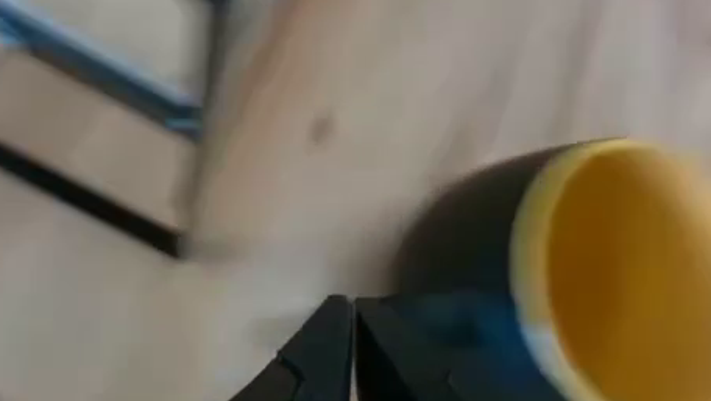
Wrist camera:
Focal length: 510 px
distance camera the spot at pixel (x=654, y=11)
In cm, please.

around 34.8 cm

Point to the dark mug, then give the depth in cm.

(x=615, y=280), 18.2 cm

